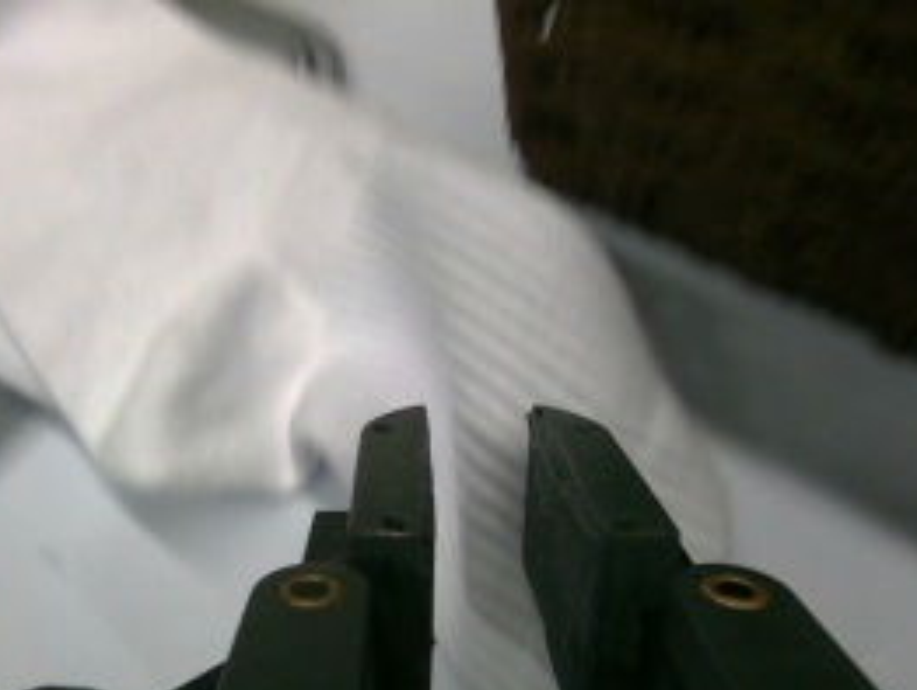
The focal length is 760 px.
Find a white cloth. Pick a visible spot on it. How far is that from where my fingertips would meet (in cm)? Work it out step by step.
Where the fingertips would meet: at (474, 464), depth ≈ 11.2 cm
White cloth: at (54, 190), depth ≈ 16.8 cm
Ahead = object depth - fingertip depth = 16.8 - 11.2 = 5.6 cm
Right of the fingertips ≈ -8.9 cm
Down from the fingertips ≈ -5.7 cm
Distance = √(ahead² + right² + down²) = √(5.6² + (-8.9)² + (-5.7)²) = 12.0 cm
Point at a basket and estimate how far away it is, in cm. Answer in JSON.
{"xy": [894, 148], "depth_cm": 10.9}
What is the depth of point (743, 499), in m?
0.127
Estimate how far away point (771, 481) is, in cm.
12.8
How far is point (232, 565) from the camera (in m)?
0.135
